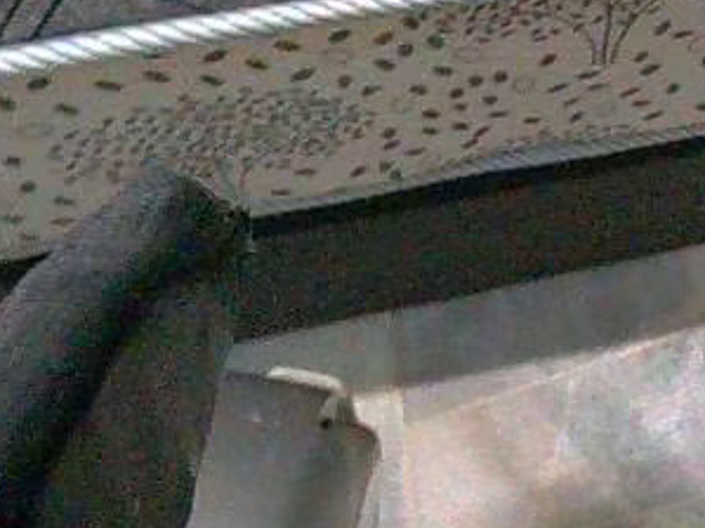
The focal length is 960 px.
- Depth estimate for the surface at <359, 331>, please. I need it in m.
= 0.608
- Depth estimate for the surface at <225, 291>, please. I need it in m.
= 0.096
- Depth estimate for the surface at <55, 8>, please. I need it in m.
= 0.262
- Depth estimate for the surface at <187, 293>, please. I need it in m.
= 0.084
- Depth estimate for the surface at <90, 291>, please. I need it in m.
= 0.074
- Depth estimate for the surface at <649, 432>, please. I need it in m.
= 0.571
